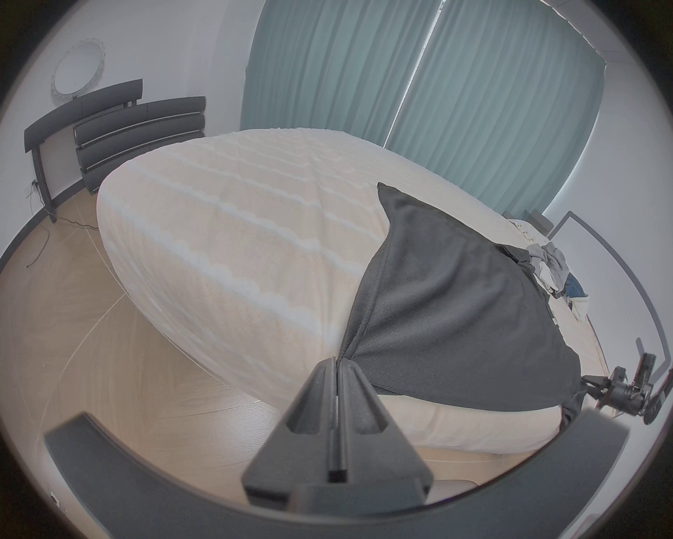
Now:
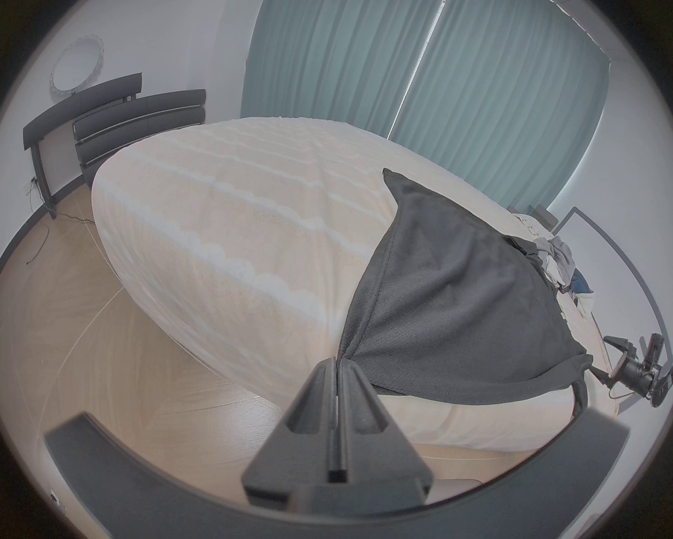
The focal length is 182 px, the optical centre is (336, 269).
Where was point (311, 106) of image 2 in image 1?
[310, 113]
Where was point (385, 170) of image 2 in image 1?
[379, 183]
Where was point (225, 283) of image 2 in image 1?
[233, 299]
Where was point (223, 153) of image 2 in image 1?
[225, 171]
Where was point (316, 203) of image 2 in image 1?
[313, 223]
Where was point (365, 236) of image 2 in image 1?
[357, 254]
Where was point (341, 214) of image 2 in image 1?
[336, 233]
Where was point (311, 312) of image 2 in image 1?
[308, 326]
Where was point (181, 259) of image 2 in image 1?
[191, 277]
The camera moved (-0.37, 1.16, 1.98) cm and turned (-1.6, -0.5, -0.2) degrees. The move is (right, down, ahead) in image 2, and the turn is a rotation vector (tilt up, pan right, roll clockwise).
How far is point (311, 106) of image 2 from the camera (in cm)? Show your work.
In image 1: (310, 113)
Lens distortion: too large to triangulate
Depth ~ 138.3 cm
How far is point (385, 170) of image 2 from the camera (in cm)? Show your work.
In image 1: (379, 183)
Lens distortion: too large to triangulate
Depth ~ 35.9 cm
